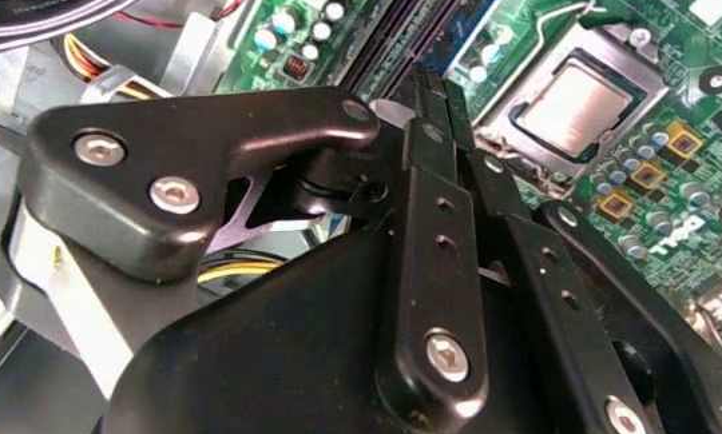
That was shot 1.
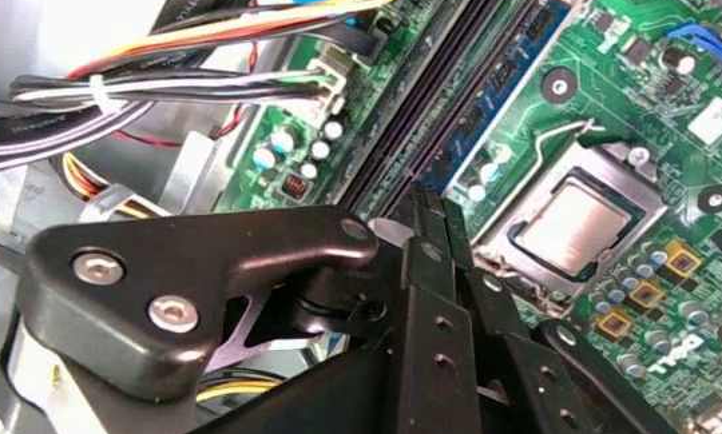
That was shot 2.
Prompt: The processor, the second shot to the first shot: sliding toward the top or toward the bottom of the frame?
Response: Toward the top

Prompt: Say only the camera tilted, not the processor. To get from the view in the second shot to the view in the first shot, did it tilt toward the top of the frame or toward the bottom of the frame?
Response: Toward the bottom of the frame

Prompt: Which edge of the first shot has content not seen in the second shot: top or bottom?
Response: Bottom

